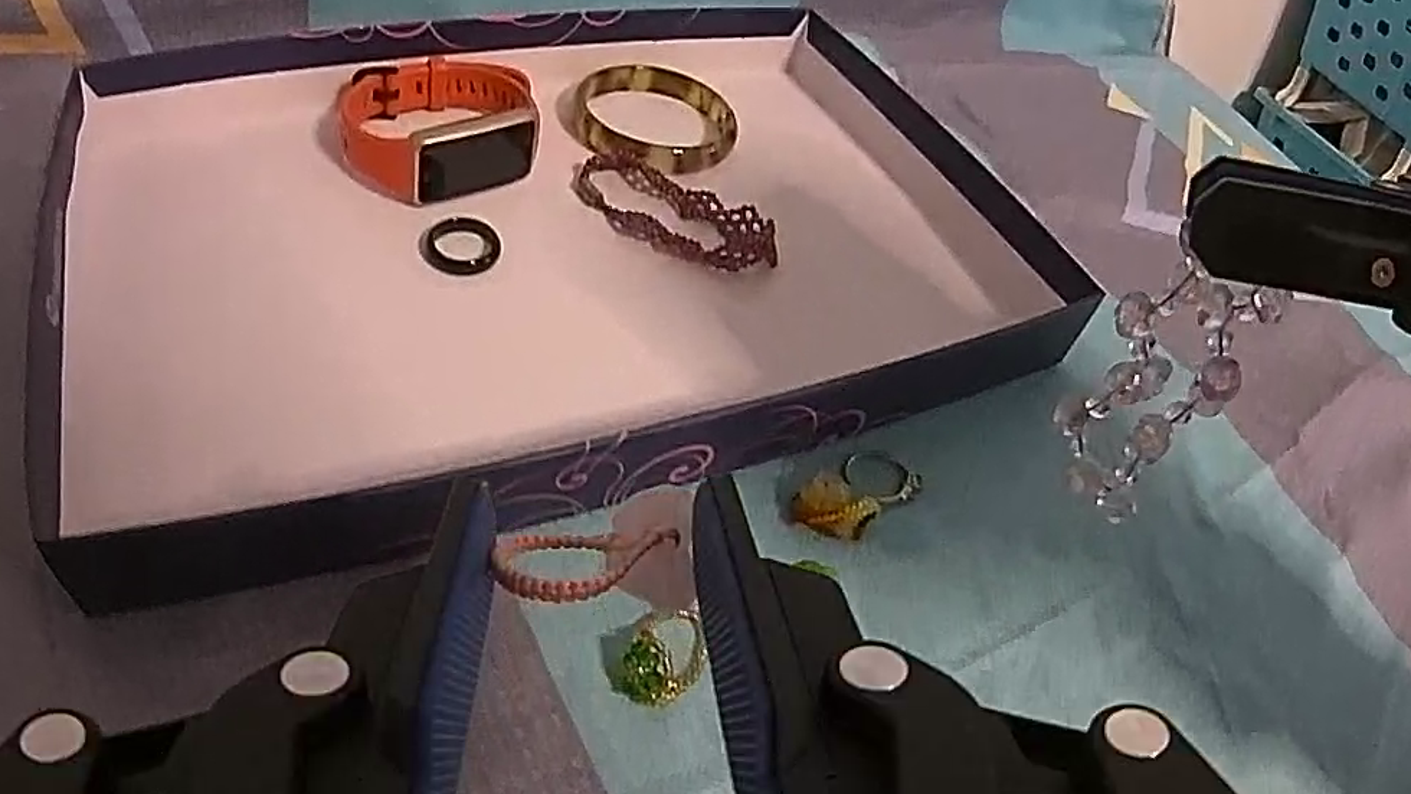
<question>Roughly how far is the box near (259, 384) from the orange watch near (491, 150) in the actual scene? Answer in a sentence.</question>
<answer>From the box near (259, 384) to the orange watch near (491, 150) it is 105 mm.</answer>
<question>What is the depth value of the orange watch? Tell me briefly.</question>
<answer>The scene depth at the orange watch is 275 mm.</answer>
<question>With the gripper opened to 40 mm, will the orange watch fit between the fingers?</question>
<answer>nope</answer>
